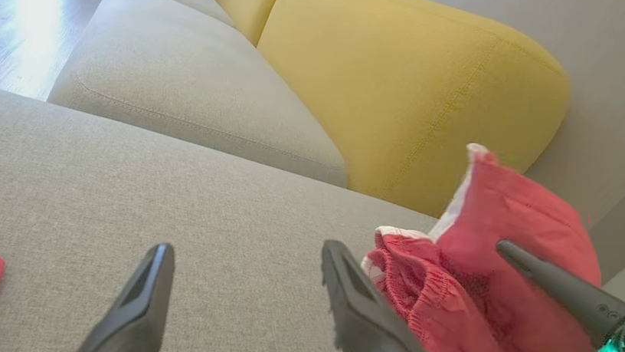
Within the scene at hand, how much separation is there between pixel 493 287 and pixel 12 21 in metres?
1.980

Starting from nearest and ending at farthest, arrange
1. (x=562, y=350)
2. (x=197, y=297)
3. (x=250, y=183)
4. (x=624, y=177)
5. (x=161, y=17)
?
1. (x=197, y=297)
2. (x=562, y=350)
3. (x=250, y=183)
4. (x=624, y=177)
5. (x=161, y=17)

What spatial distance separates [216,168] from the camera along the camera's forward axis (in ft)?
1.315

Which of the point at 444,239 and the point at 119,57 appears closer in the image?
the point at 444,239

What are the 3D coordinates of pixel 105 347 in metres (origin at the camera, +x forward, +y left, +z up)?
(0.061, 0.038, -0.032)

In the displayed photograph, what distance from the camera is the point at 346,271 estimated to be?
90 millimetres

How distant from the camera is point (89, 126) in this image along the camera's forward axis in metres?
0.356

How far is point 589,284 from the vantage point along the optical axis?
0.247 metres

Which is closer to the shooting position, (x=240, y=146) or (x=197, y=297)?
(x=197, y=297)

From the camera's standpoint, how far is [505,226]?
0.267 meters

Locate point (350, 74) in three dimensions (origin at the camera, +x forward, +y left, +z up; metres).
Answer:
(0.958, -0.086, 0.241)

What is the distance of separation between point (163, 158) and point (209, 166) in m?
0.051

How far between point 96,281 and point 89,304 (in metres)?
0.017

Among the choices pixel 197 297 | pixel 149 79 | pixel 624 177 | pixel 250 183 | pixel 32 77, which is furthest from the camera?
pixel 32 77

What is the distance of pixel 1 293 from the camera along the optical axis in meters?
0.162

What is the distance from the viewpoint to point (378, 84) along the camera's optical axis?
856 mm

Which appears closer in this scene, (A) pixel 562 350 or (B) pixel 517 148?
(A) pixel 562 350

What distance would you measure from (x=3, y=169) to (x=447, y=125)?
0.673m

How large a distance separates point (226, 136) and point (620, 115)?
0.711m

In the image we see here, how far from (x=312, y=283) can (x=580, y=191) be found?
0.700m

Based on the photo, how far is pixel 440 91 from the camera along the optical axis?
724 mm

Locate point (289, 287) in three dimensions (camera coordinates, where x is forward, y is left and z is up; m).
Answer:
(0.279, 0.017, -0.085)

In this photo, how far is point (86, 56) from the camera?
0.608 meters
